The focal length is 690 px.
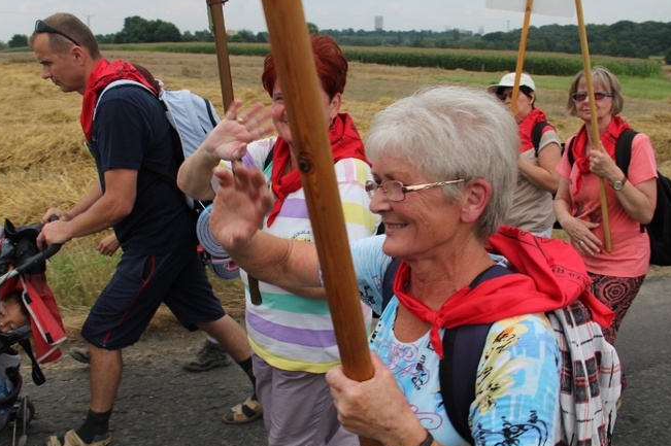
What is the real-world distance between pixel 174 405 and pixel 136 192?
1.24 m

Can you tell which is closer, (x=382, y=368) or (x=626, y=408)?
(x=382, y=368)

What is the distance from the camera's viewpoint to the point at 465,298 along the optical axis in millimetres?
1412

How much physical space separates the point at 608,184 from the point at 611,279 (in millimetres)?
464

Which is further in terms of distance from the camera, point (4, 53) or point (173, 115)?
point (4, 53)

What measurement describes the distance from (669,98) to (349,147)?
23183 millimetres

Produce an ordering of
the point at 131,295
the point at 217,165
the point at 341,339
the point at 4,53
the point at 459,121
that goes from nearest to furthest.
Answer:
the point at 341,339 → the point at 459,121 → the point at 217,165 → the point at 131,295 → the point at 4,53

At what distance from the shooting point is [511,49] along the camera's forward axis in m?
69.2

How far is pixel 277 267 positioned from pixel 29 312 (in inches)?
59.7

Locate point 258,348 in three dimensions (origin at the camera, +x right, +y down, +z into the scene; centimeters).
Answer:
(-28, 45, 244)

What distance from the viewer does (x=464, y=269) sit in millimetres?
1517

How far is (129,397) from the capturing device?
365 cm

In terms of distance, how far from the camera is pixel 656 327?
484 centimetres

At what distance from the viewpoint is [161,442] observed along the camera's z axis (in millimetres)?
3276

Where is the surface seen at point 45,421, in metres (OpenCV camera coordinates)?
(-1.45, 0.99, 3.39)

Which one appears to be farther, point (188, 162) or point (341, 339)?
point (188, 162)

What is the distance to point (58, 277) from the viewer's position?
4.65 meters

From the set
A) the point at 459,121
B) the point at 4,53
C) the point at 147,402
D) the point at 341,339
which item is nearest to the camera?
the point at 341,339

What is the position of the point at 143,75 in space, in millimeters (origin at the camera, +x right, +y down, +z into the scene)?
(-879, -676, 3144)

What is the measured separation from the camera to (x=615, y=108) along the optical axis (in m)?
3.47

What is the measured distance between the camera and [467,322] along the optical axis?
137cm

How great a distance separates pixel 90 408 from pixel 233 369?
999 mm

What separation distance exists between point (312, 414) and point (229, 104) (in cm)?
111
